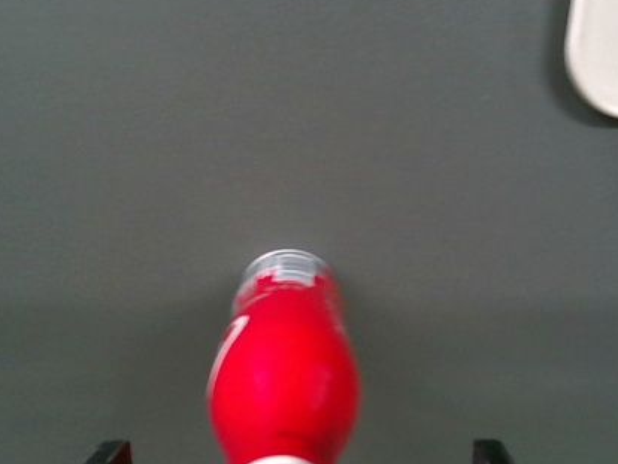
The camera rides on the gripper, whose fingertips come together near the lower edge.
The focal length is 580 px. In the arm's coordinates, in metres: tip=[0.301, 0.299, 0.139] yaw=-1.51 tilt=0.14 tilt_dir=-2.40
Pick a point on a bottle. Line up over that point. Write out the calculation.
Bottle: pixel (282, 408)
Going straight down, the gripper lands at: (294, 419)
Error right in the picture ≈ -0.003 m
Error up in the picture ≈ 0.001 m
Picture right, in the arm's axes = (cos(yaw), sin(yaw)) = (cos(-1.51), sin(-1.51)) = (0.061, -0.998)
Picture up, in the arm's axes = (-sin(yaw), cos(yaw)) = (0.998, 0.061)
Move = error right * picture right + error up * picture up = -0.003 * (0.061, -0.998) + 0.001 * (0.998, 0.061) = (0.001, 0.003) m
Goal = tip + move = (0.301, 0.299) + (0.001, 0.003) = (0.302, 0.302) m
Distance to move = sqrt(0.001^2 + 0.003^2) = 0.003 m
Lined up before moving (within 0.02 m)? 0.003 < 0.02, so yes
